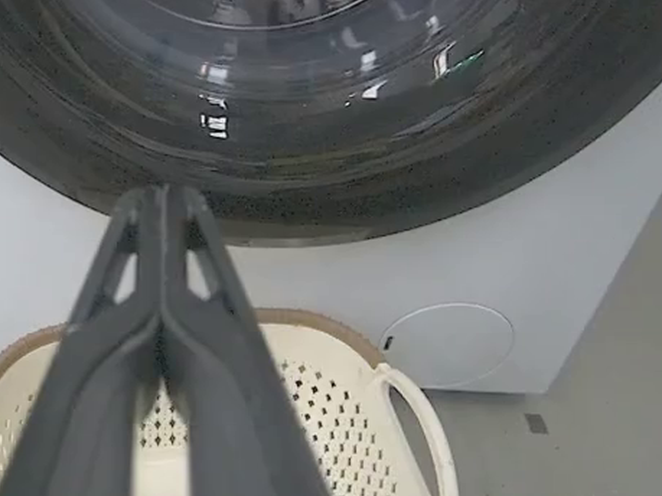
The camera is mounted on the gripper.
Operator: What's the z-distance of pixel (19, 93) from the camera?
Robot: about 394 millimeters
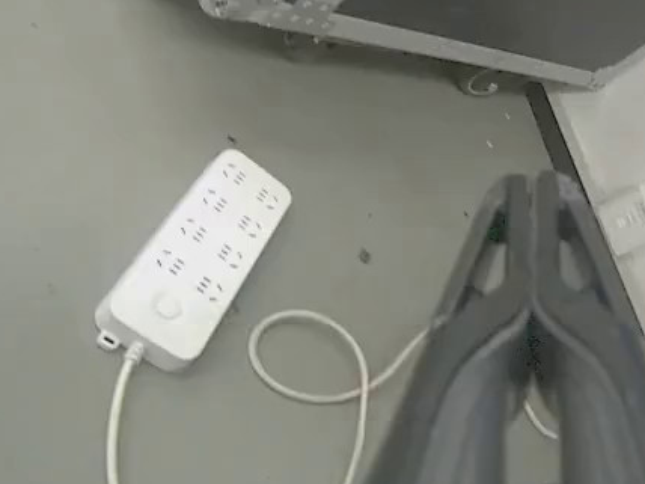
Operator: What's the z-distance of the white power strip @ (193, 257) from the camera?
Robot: about 818 millimeters
